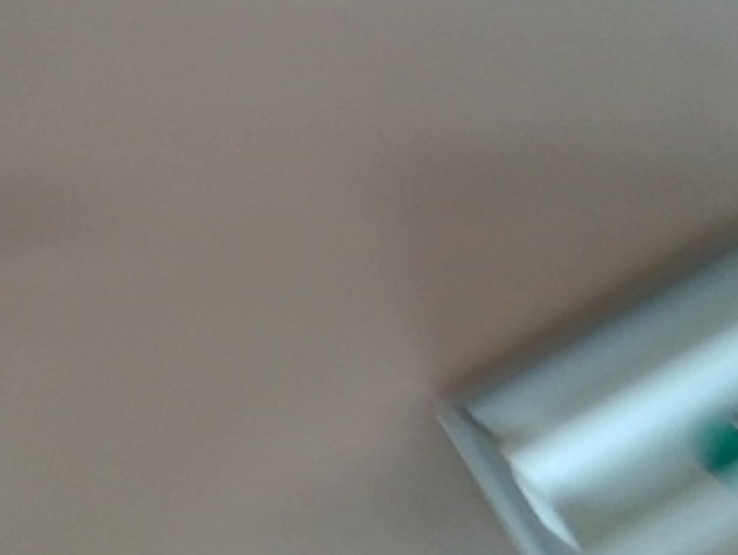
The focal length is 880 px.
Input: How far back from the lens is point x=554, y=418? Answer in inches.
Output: 22.1 in.
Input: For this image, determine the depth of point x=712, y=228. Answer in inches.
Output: 23.1 in.
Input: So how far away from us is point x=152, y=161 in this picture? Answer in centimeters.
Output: 44.6 cm.
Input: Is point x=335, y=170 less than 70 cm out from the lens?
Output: Yes.
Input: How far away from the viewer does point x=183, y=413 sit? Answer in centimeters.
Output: 53.1 cm.
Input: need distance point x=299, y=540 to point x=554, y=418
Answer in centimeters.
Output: 19.9 cm.
